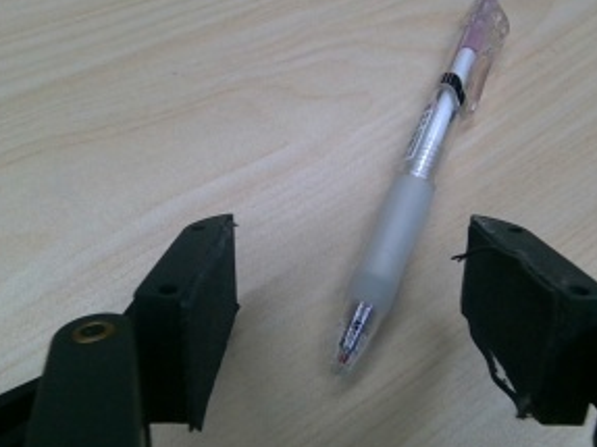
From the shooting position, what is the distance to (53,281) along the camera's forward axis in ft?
0.382

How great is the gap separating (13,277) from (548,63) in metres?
0.185

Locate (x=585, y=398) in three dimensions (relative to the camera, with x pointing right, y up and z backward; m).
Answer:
(0.046, -0.028, -0.069)

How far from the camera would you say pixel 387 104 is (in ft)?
0.489

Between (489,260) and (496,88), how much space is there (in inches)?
3.72

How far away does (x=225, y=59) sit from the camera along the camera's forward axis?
15.6 centimetres

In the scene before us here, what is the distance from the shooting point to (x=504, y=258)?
0.080m

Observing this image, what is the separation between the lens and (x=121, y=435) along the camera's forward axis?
0.166 feet

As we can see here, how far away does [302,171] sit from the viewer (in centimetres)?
13.5

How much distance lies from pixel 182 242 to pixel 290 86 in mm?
85

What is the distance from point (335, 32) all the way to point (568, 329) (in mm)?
134

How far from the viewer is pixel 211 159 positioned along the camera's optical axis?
0.446ft

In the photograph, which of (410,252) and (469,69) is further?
(469,69)

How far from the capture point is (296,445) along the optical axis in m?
0.100

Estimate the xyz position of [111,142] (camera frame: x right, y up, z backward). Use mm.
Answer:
(-56, 24, -138)

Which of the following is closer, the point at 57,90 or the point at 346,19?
the point at 57,90

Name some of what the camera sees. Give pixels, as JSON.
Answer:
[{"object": "clear pen", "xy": [414, 173]}]

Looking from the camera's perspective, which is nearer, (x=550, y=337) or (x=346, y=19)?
(x=550, y=337)
